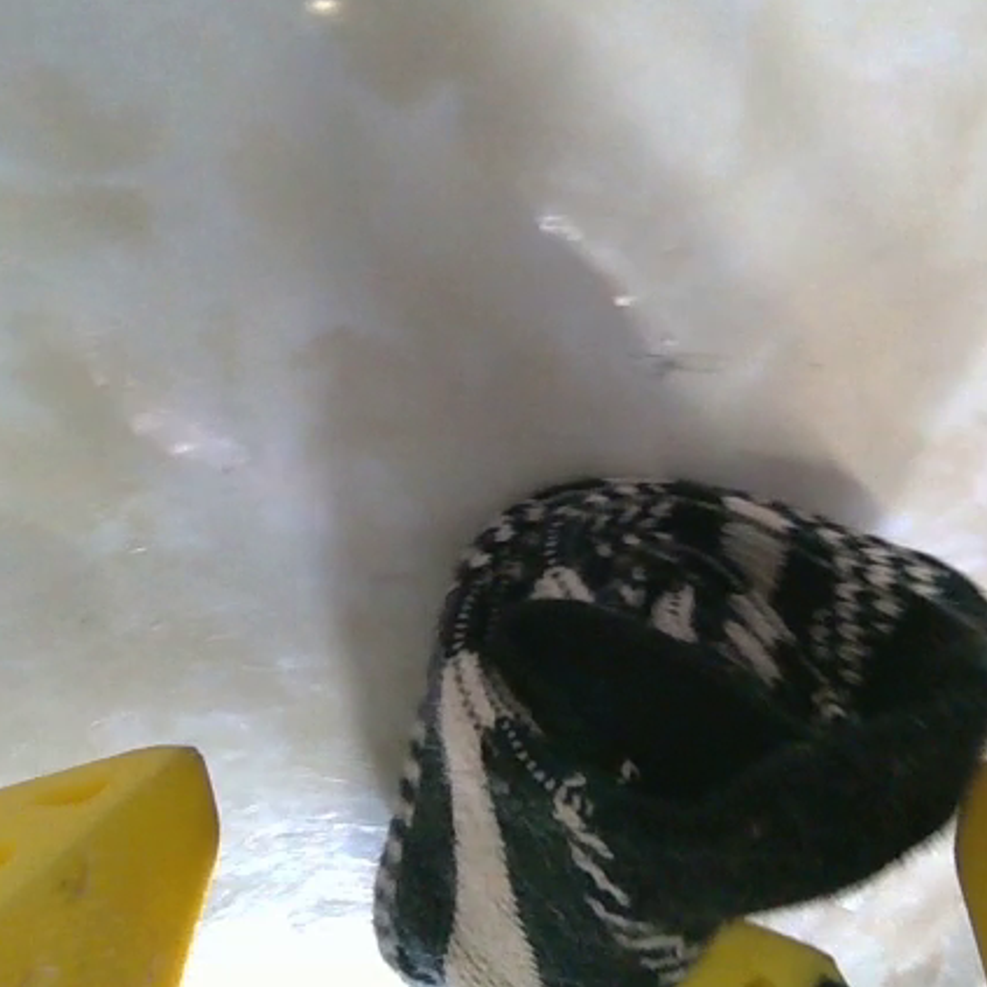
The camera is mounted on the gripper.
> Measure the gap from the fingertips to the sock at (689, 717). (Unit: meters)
0.015m
